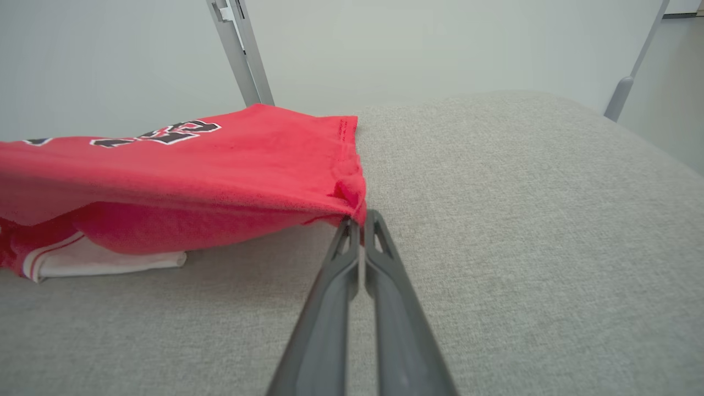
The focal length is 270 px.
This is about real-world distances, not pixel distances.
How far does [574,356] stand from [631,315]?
45 millimetres

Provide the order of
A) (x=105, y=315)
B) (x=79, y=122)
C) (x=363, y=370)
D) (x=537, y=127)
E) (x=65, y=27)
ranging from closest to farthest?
(x=363, y=370) < (x=105, y=315) < (x=537, y=127) < (x=65, y=27) < (x=79, y=122)

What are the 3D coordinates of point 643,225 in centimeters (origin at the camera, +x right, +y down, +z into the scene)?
(20.6, 2.0, 18.4)

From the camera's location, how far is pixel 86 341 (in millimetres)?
160

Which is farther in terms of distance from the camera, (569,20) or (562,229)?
(569,20)

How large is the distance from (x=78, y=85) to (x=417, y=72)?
2.785 feet

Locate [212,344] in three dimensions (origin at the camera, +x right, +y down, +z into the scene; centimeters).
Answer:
(-8.0, 8.4, 15.3)

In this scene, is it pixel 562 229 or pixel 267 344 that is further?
pixel 562 229

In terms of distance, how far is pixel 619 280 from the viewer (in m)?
0.157

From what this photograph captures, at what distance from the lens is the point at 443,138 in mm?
291

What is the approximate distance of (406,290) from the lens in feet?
0.226

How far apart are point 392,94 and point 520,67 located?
0.323 meters

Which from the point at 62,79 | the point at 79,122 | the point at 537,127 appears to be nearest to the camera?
the point at 537,127

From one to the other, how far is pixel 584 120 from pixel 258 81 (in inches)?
25.34

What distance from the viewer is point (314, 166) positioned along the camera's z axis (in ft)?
0.739

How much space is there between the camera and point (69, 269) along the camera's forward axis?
0.194m

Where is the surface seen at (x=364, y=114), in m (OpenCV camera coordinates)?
(0.016, -0.110, 0.361)

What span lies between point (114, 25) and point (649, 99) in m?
1.381

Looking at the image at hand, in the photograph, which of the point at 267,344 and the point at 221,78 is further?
the point at 221,78

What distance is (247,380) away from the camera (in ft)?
0.458

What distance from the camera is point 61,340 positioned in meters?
0.161

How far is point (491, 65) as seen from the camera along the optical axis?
66.0cm

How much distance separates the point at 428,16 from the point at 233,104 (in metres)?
0.514
